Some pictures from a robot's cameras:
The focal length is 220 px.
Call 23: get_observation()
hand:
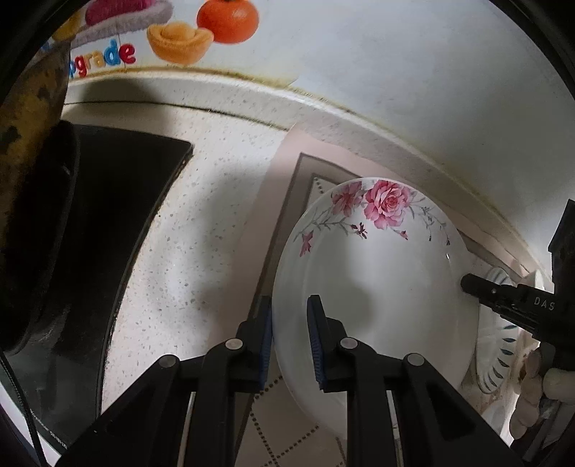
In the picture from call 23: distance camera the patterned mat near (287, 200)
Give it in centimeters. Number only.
21.2
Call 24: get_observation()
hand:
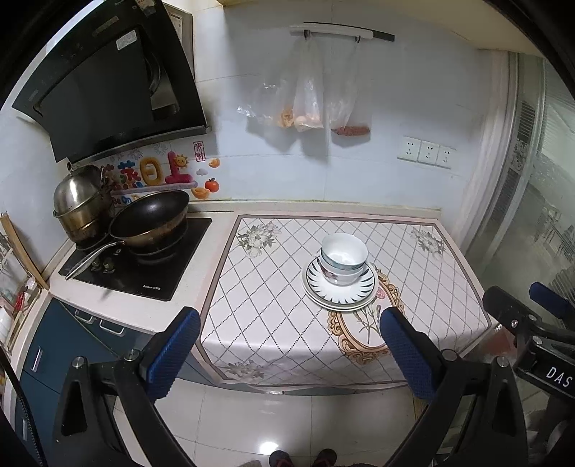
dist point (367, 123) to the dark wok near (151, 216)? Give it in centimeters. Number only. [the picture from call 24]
86.0
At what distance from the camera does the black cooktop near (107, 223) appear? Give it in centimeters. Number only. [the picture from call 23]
16.5
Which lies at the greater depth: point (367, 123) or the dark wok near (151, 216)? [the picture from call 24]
dark wok near (151, 216)
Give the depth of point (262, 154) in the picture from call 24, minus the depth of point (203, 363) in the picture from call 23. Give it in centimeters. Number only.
69.1
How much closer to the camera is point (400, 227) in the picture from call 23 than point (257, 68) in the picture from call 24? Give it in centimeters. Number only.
36.2
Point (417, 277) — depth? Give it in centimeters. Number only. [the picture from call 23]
17.8
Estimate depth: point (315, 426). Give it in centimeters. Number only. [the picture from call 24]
85.5
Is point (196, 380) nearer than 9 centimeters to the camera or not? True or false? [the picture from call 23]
True
